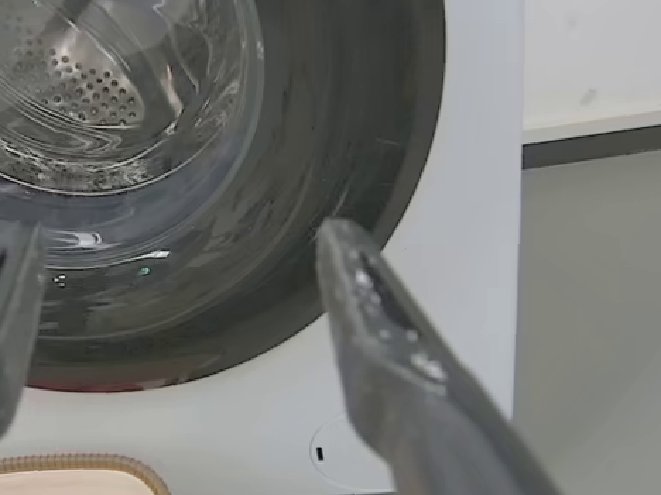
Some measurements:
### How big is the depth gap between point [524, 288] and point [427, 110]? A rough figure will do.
0.58 m

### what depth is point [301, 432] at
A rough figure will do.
0.65 m

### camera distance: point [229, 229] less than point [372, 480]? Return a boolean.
True

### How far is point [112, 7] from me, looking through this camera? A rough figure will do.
0.44 m

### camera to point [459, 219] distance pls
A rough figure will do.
0.53 m

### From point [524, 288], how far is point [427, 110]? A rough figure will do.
0.62 m

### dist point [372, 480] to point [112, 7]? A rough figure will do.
0.50 m

